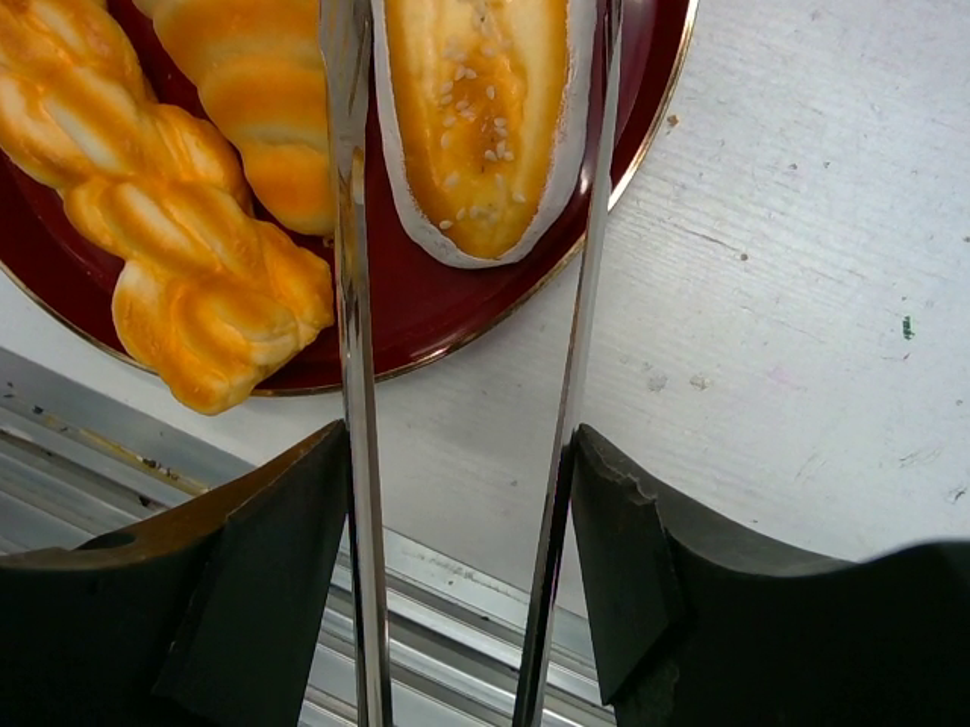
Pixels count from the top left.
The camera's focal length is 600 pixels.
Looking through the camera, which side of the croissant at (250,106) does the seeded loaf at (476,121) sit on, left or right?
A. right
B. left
A
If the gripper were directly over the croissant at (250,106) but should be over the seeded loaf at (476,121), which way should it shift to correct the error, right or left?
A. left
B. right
B
